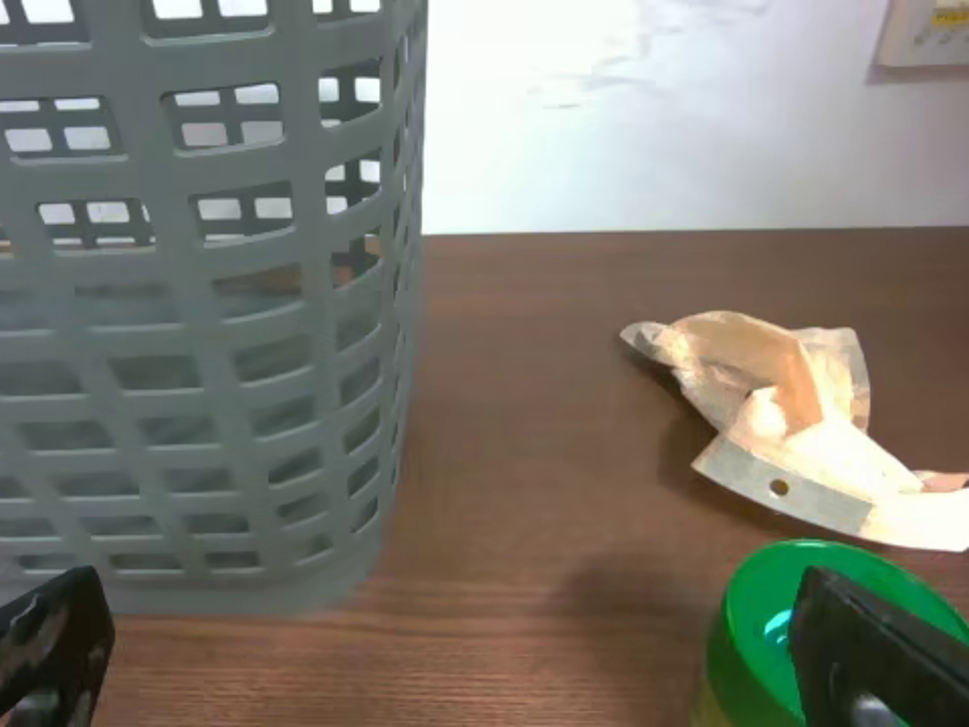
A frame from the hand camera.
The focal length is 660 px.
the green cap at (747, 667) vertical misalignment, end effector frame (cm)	down: 7.1
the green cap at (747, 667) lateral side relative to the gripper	right
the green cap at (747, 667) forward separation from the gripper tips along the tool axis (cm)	4.9
